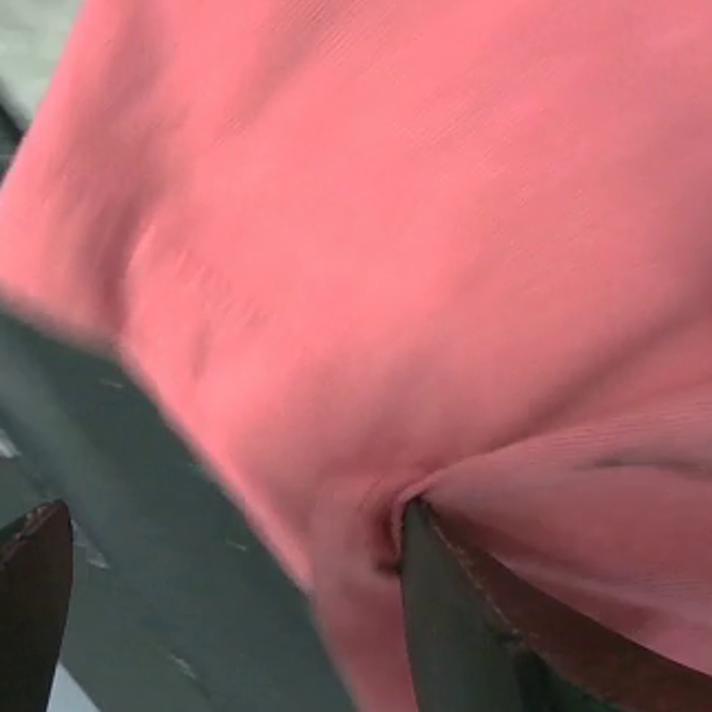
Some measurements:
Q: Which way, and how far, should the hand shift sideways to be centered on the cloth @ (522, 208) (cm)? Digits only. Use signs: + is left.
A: -4.0
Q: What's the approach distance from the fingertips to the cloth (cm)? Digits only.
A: 1.4
